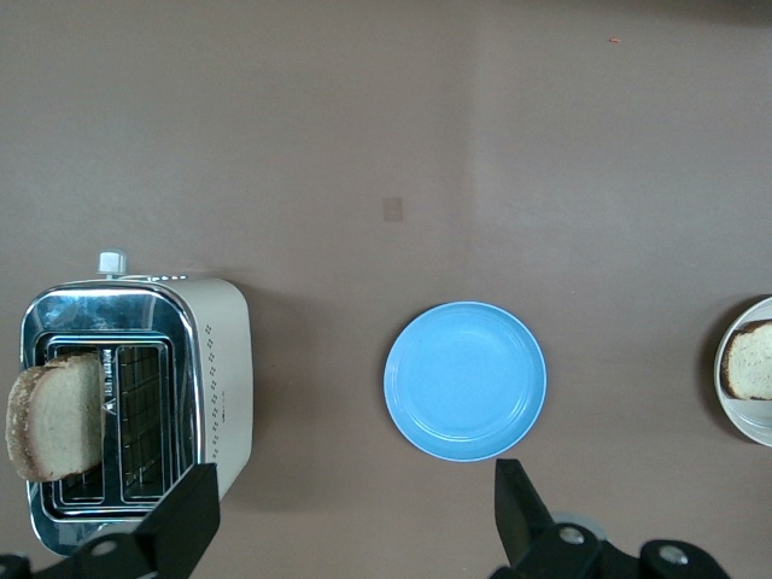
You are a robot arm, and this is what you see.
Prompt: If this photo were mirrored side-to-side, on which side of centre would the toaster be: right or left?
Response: right

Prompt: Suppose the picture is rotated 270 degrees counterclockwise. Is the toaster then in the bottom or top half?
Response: top

